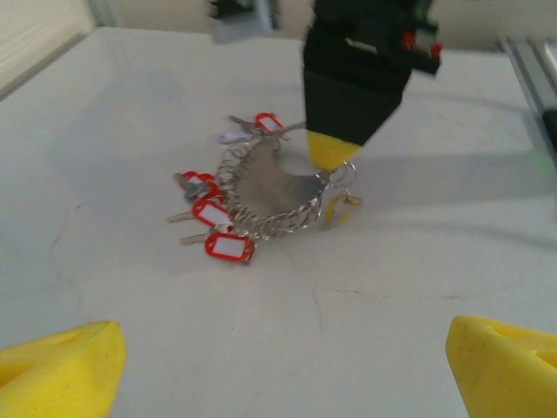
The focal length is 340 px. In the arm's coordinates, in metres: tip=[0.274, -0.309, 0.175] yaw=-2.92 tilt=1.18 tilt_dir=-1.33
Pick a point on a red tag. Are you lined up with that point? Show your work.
Red tag: at (229, 247)
Spot straight below the gripper: below the image
Error right in the image ≈ -0.055 m
Error up in the image ≈ 0.138 m
Image right, in the arm's axes = (cos(yaw), sin(yaw)) = (cos(-2.92), sin(-2.92)) = (-0.976, -0.220)
Image up, in the arm's axes = (-sin(yaw), cos(yaw)) = (0.220, -0.976)
Move = error right * image right + error up * image up = -0.055 * (-0.976, -0.220) + 0.138 * (0.220, -0.976) = (0.084, -0.123) m
New position = tip + move = (0.274, -0.309) + (0.084, -0.123) = (0.358, -0.432) m
Length of the move = sqrt(0.084^2 + (-0.123)^2) = 0.149 m
Lined up (within 0.02 m)? 0.149 >= 0.02, so no
